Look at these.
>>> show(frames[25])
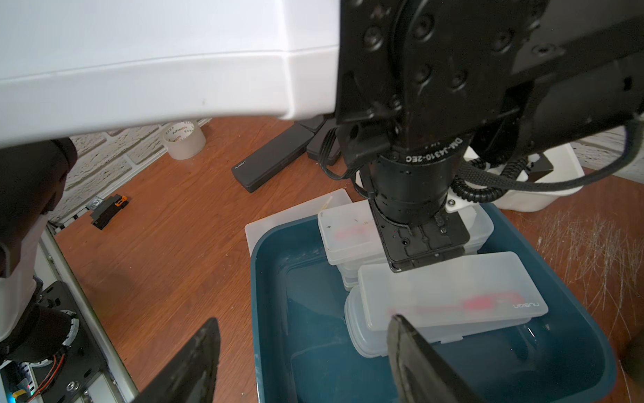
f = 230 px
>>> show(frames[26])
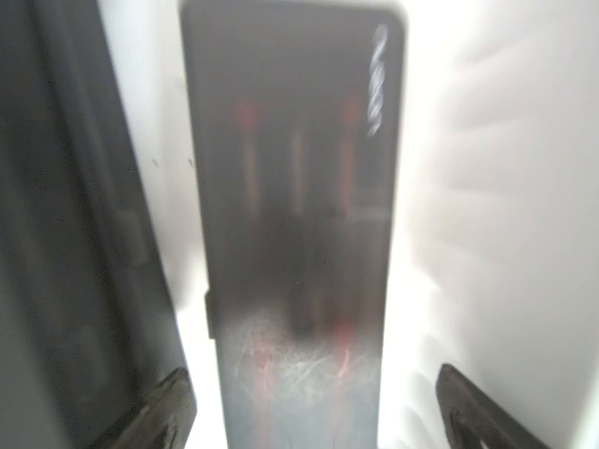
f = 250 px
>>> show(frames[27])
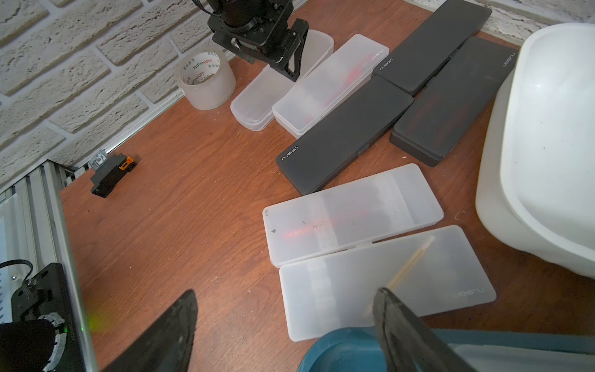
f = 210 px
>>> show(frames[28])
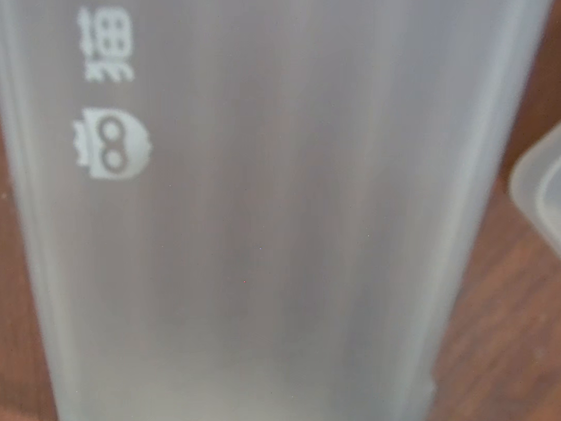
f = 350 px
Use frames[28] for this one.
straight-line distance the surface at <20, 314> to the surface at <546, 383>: 14.5 cm
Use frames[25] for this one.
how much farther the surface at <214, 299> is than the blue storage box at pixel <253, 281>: 6.3 cm
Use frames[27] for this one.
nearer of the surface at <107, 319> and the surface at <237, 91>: the surface at <107, 319>
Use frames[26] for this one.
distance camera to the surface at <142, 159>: 11.2 cm
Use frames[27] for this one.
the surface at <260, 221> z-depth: 28.7 cm
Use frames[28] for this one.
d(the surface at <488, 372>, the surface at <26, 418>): 14.0 cm
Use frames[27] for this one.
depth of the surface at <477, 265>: 20.2 cm
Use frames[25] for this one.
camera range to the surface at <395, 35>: 7.2 cm
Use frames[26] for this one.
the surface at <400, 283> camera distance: 12.3 cm
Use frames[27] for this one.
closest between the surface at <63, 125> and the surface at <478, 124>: the surface at <478, 124>
